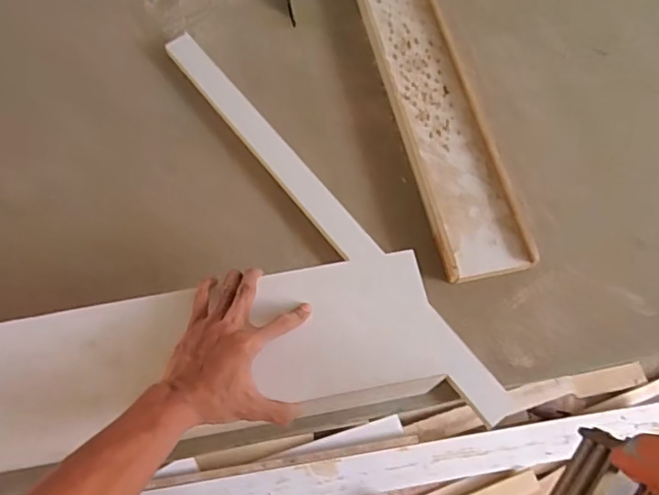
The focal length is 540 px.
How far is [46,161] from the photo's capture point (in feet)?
2.60

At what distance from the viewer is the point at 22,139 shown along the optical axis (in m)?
0.81

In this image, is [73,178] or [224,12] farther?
[224,12]

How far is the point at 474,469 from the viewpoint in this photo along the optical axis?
50.41 inches

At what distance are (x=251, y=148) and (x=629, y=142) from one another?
1.719ft

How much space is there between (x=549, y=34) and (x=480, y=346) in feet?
1.79

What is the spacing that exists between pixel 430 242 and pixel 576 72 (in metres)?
0.37

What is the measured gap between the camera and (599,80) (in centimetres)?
83.9

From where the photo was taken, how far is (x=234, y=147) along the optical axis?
797mm

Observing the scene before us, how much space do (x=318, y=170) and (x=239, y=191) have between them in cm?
11.5

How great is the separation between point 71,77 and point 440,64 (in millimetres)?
569

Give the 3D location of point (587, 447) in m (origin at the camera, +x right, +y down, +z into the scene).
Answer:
(0.245, 0.191, 0.516)

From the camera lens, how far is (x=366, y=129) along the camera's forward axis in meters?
0.82

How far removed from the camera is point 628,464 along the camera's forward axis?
47.4 cm

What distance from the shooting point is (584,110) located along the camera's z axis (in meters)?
0.82

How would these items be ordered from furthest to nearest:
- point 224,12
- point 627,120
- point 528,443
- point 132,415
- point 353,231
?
point 528,443 → point 224,12 → point 627,120 → point 353,231 → point 132,415

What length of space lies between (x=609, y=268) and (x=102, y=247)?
0.68m

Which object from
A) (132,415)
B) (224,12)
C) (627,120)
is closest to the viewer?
(132,415)

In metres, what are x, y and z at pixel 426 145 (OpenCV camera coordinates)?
(0.135, -0.142, 0.778)

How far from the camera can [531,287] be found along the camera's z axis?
0.70m

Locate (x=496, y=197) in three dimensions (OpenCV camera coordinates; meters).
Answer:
(0.223, -0.066, 0.741)

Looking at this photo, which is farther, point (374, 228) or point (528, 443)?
point (528, 443)

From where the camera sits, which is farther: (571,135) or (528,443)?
(528,443)
